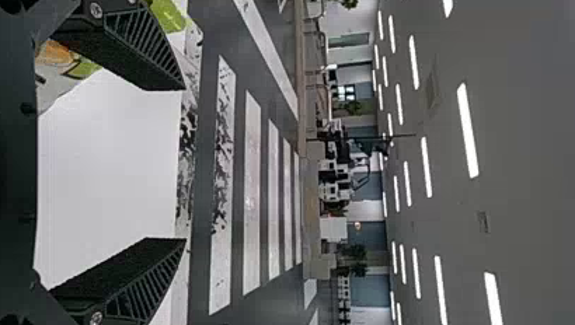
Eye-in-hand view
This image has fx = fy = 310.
Estimate depth: the spot at pixel (x=417, y=70).
(1) 22 ft
(2) 41 ft
(3) 80 ft
1
In the actual world, the spot at pixel (x=551, y=28) is how far from the spot at pixel (x=225, y=266)?
(1) 5 ft
(2) 11 ft
2
Range to the spot at pixel (x=335, y=49)?
(1) 188 ft
(2) 23 ft
(3) 93 ft
(4) 46 ft
4
Work out how far the spot at pixel (x=563, y=280) is from the camera's viewpoint.
(1) 8 ft
(2) 13 ft
1
